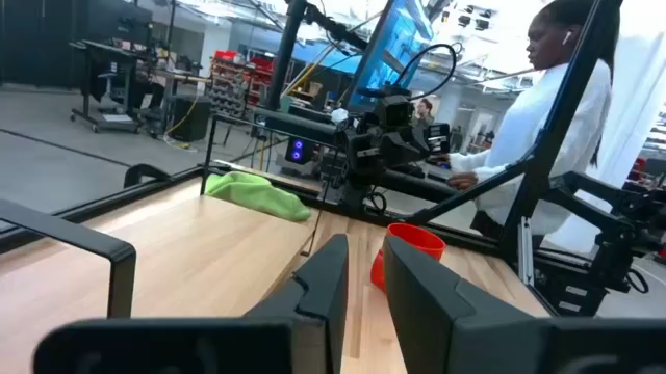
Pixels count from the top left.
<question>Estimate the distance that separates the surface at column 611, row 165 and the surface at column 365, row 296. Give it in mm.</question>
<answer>3233mm.</answer>
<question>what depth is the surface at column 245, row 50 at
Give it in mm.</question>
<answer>4208mm.</answer>
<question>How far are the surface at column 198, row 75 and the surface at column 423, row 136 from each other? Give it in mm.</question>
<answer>4144mm.</answer>
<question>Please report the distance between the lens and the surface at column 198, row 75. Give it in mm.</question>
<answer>4058mm.</answer>
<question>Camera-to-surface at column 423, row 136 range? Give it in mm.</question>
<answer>570mm.</answer>
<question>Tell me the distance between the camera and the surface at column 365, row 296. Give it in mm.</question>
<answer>430mm.</answer>
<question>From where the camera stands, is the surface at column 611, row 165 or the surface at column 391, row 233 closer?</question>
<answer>The surface at column 391, row 233.</answer>
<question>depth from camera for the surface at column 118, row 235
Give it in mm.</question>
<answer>405mm.</answer>
